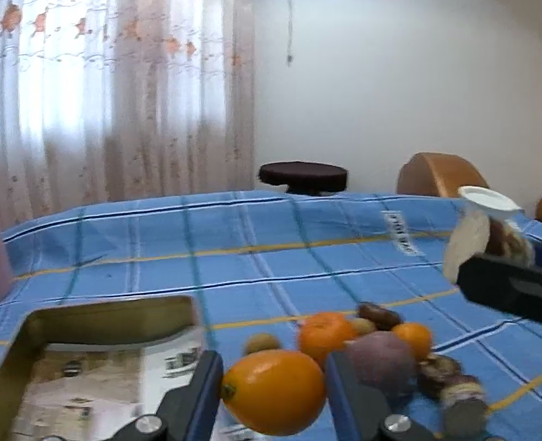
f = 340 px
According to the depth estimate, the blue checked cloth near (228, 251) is 43.7 cm from the camera.
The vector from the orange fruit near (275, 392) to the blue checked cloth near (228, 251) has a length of 34.4 cm.
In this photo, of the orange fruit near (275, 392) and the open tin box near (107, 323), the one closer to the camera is the orange fruit.
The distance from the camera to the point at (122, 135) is 133.0 cm.
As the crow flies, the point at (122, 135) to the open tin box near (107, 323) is 128.3 cm.
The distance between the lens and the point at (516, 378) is 20.6 cm.
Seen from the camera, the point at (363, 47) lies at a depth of 229.6 cm.
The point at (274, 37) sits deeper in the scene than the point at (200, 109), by 42.8 cm.
